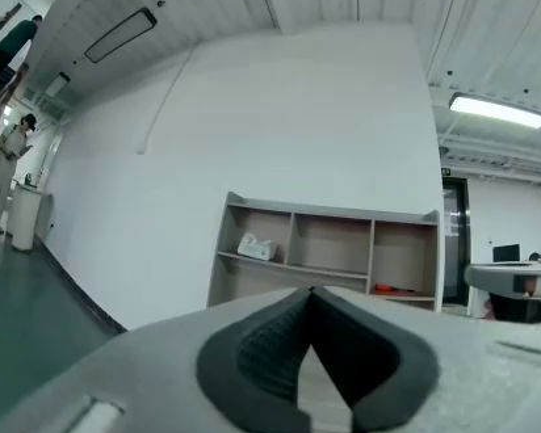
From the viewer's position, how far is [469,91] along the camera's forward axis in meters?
1.193

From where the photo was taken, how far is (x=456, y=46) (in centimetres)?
86.1

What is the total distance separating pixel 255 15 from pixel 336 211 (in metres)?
1.801

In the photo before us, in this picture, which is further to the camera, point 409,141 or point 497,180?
point 497,180

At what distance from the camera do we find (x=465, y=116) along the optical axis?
58.46 inches

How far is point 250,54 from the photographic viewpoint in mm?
1283

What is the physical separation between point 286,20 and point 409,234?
1665 mm

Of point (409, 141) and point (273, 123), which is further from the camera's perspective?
point (273, 123)

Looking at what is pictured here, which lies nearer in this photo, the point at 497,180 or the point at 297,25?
the point at 297,25

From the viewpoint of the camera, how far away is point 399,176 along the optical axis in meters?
0.776

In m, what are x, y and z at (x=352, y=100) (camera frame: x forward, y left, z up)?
(0.924, -0.438, 0.651)

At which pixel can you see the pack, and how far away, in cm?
[256, 248], 81.5 cm

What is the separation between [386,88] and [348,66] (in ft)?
1.000

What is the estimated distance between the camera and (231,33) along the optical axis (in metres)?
1.449

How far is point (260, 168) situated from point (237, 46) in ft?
4.122

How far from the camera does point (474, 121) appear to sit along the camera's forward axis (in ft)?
4.877

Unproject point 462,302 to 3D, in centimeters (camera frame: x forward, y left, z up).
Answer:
(239.4, -328.5, -167.8)

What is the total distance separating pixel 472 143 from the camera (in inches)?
68.96
